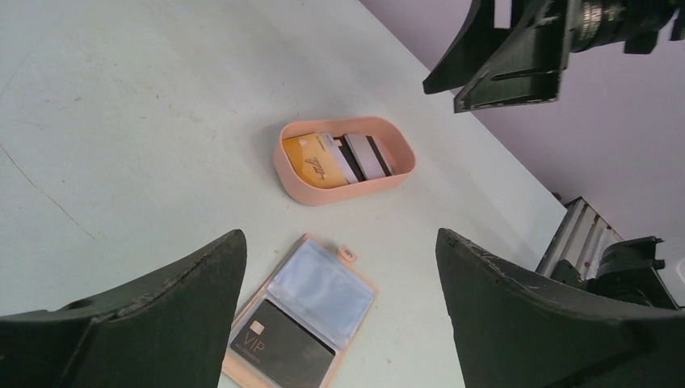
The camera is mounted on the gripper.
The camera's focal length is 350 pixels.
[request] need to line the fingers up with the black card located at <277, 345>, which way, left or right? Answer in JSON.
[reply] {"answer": "left"}
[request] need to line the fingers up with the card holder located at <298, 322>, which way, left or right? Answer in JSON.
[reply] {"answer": "left"}
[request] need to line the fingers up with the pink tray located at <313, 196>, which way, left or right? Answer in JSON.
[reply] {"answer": "left"}
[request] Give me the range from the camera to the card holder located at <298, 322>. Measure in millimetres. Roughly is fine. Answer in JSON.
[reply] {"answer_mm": 327}
